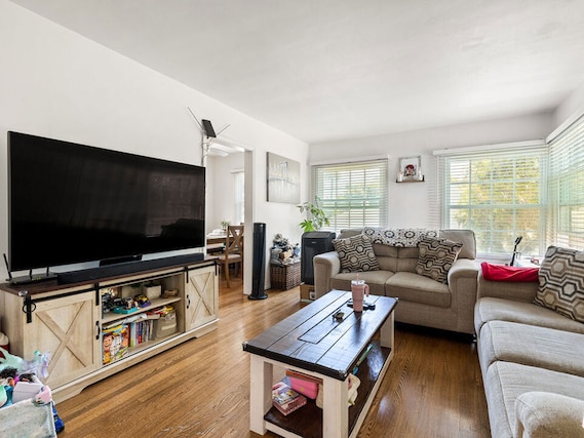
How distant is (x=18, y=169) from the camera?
1676mm

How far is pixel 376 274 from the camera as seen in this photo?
3.00 metres

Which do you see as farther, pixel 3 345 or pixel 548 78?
pixel 548 78

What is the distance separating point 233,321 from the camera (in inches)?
115

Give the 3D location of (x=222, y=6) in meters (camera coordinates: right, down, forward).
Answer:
(-0.43, -1.34, 1.78)

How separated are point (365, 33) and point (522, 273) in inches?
83.6

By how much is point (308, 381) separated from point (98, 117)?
7.87 ft

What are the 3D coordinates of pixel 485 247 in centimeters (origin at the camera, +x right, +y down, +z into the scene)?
(265, 39, 370)

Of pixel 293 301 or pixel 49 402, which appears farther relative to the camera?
pixel 293 301

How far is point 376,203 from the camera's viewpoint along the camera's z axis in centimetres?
450

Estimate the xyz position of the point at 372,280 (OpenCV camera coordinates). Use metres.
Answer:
(0.82, 0.63, 2.81)

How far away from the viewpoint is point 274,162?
418 cm

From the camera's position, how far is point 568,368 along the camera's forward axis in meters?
1.16

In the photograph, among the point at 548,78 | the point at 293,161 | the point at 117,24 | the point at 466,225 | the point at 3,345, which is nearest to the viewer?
the point at 3,345

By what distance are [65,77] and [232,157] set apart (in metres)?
4.27

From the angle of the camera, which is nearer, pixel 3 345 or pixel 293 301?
pixel 3 345

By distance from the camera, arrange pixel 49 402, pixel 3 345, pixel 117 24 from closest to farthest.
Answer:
pixel 49 402 → pixel 3 345 → pixel 117 24

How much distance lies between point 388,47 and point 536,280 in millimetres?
2081

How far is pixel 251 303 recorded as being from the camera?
11.6 ft

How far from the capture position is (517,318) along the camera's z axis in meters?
1.69

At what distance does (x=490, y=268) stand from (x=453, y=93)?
73.6 inches

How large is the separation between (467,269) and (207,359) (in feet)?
7.48

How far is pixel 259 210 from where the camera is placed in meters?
3.95
